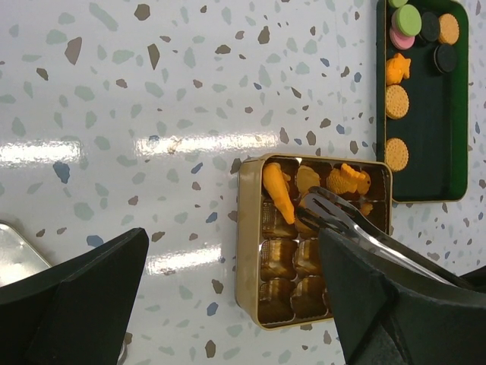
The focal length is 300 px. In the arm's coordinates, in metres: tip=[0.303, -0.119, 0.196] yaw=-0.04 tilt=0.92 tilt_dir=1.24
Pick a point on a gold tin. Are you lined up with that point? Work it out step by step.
Gold tin: pixel (281, 283)
Where the gripper would land if lowered vertically: (176, 212)
Offset right in the picture ≈ 0.110 m
Offset up in the picture ≈ -0.079 m
Picture right, in the arm's axes = (cos(yaw), sin(yaw)) = (cos(-0.04), sin(-0.04)) = (0.999, -0.040)
Picture up, in the arm's axes = (-sin(yaw), cos(yaw)) = (0.040, 0.999)
Move = offset right × picture right + offset up × picture up = 0.110 × (0.999, -0.040) + (-0.079) × (0.040, 0.999) = (0.107, -0.083) m
Goal = tip + move = (0.303, -0.119) + (0.107, -0.083) = (0.410, -0.202) m
Distance to move = √(0.107² + (-0.083)²) = 0.135 m
Lined up (within 0.02 m)? 0.135 ≥ 0.02, so no
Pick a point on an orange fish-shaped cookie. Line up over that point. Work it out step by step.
Orange fish-shaped cookie: pixel (397, 65)
Where the gripper would land if lowered vertically: (176, 212)
Offset right in the picture ≈ 0.300 m
Offset up in the picture ≈ 0.203 m
Picture right, in the arm's axes = (cos(yaw), sin(yaw)) = (cos(-0.04), sin(-0.04)) = (0.999, -0.040)
Picture up, in the arm's axes = (-sin(yaw), cos(yaw)) = (0.040, 0.999)
Move = offset right × picture right + offset up × picture up = 0.300 × (0.999, -0.040) + 0.203 × (0.040, 0.999) = (0.308, 0.191) m
Goal = tip + move = (0.303, -0.119) + (0.308, 0.191) = (0.611, 0.072) m
Distance to move = √(0.308² + 0.191²) = 0.362 m
Already lined up (within 0.02 m)? 0.362 ≥ 0.02, so no
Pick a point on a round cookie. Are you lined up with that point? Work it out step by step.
Round cookie: pixel (396, 151)
Where the gripper would land if lowered vertically: (176, 212)
Offset right in the picture ≈ 0.303 m
Offset up in the picture ≈ 0.081 m
Picture right, in the arm's axes = (cos(yaw), sin(yaw)) = (cos(-0.04), sin(-0.04)) = (0.999, -0.040)
Picture up, in the arm's axes = (-sin(yaw), cos(yaw)) = (0.040, 0.999)
Move = offset right × picture right + offset up × picture up = 0.303 × (0.999, -0.040) + 0.081 × (0.040, 0.999) = (0.306, 0.069) m
Goal = tip + move = (0.303, -0.119) + (0.306, 0.069) = (0.609, -0.050) m
Distance to move = √(0.306² + 0.069²) = 0.314 m
Lined up (within 0.02 m)? 0.314 ≥ 0.02, so no
